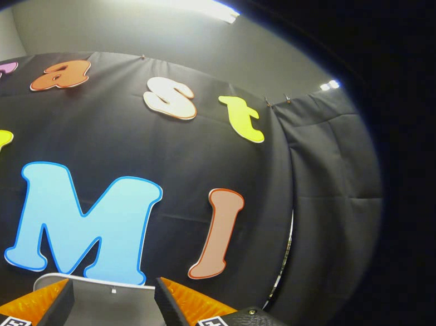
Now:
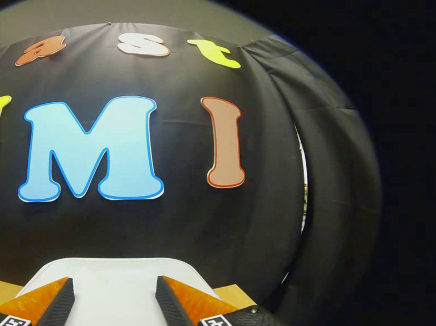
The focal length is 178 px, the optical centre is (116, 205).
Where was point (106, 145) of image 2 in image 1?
[100, 233]
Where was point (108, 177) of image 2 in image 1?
[96, 265]
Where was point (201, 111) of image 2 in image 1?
[205, 207]
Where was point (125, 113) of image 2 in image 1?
[127, 199]
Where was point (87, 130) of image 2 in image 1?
[84, 211]
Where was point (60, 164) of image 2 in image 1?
[50, 240]
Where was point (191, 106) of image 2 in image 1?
[197, 199]
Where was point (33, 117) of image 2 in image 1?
[31, 176]
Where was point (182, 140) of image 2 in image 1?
[176, 235]
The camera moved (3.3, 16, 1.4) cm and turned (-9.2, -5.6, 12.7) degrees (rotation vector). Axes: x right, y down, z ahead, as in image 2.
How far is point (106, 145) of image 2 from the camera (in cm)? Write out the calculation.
In image 1: (100, 233)
Lens distortion: too large to triangulate
Depth ≈ 37.0 cm
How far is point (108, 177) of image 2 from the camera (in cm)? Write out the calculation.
In image 1: (96, 265)
Lens distortion: too large to triangulate
Depth ≈ 37.7 cm
